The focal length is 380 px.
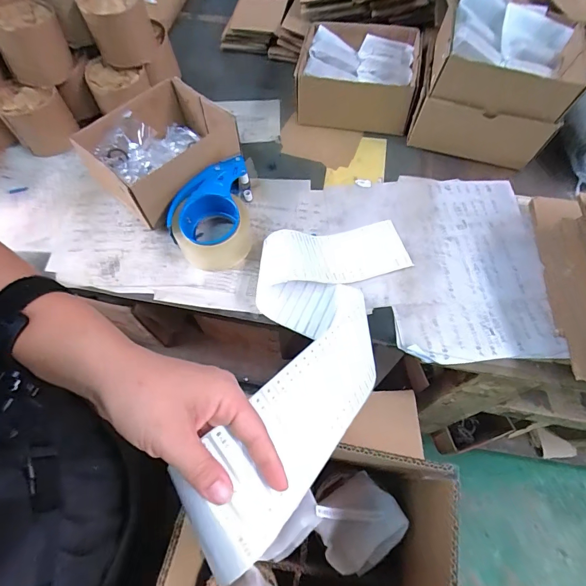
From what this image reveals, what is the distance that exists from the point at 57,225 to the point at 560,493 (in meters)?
1.402

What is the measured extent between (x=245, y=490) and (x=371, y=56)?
2.218 ft

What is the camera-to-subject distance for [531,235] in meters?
0.553

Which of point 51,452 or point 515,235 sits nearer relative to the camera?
point 51,452

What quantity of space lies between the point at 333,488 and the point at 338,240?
0.319 meters

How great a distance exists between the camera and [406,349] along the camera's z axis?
18.43 inches

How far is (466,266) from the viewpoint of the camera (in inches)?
20.76

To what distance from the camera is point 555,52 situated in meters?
0.551

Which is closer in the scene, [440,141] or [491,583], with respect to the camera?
[440,141]

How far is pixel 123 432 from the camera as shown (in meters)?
0.228

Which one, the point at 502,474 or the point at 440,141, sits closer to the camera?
the point at 440,141

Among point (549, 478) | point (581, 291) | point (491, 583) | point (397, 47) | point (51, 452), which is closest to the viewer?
point (51, 452)

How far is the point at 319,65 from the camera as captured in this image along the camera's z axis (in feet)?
2.050

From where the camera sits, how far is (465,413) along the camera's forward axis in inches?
28.21

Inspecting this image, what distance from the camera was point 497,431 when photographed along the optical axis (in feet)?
2.885

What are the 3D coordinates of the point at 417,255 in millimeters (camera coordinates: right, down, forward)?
(175, -52, 530)

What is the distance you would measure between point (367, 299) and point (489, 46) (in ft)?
1.333

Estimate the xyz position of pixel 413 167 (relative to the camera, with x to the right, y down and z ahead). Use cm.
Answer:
(19.2, -19.8, 60.0)

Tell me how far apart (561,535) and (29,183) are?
151.3cm

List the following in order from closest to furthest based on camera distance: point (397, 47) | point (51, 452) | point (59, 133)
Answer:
point (51, 452)
point (59, 133)
point (397, 47)

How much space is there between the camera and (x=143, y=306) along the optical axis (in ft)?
1.667

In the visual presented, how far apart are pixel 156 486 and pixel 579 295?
20.90 inches

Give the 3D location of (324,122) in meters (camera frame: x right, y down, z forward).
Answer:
(0.054, -0.297, 0.659)
